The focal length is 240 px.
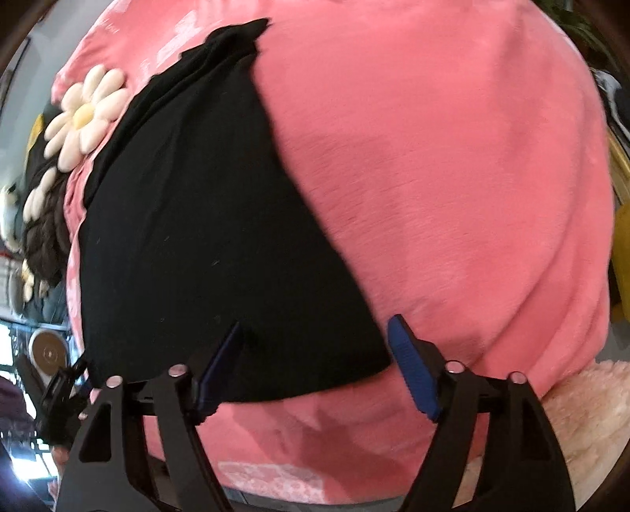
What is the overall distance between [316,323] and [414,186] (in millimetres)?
92

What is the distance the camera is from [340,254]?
0.421 feet

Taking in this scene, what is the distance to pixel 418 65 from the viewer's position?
0.441 ft

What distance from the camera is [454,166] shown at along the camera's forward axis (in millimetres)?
115

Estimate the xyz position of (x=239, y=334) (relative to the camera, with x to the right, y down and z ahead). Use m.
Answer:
(-0.040, 0.041, 0.119)

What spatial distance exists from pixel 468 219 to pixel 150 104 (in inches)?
14.45

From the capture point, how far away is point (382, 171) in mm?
128

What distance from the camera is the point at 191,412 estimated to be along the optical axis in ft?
0.193

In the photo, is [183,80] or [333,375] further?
[183,80]

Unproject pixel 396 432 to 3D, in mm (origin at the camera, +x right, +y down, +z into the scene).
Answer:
(46, 100, 104)

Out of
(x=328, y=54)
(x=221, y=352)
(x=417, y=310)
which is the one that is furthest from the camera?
(x=328, y=54)

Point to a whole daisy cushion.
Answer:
(85, 114)

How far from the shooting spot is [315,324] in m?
0.124

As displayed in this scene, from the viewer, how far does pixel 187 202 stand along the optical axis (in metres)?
0.161

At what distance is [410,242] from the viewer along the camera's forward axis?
0.117 m

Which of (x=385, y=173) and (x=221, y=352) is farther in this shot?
(x=385, y=173)

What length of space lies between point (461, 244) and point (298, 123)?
13.0cm

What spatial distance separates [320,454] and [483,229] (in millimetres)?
165
